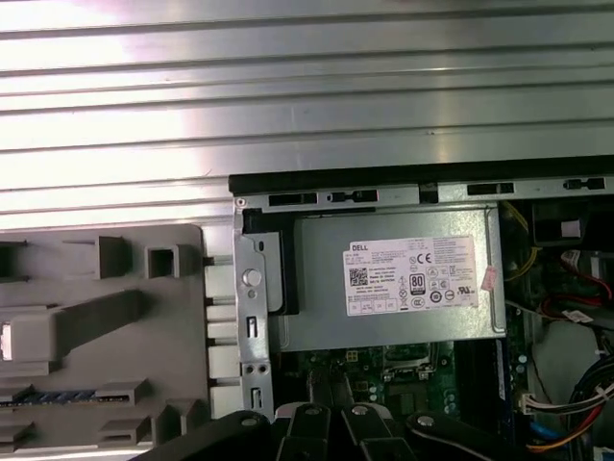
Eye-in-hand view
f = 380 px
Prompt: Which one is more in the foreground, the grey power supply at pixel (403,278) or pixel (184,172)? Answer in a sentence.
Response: Checking the grey power supply at pixel (403,278) against pixel (184,172), the one with less depth is the grey power supply at pixel (403,278).

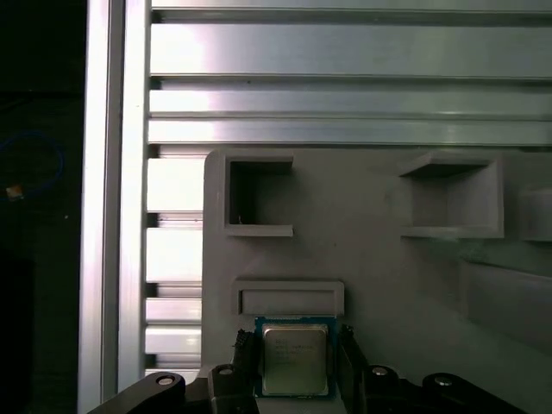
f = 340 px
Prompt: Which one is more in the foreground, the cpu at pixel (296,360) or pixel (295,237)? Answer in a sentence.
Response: Checking the cpu at pixel (296,360) against pixel (295,237), the one with less depth is the cpu at pixel (296,360).

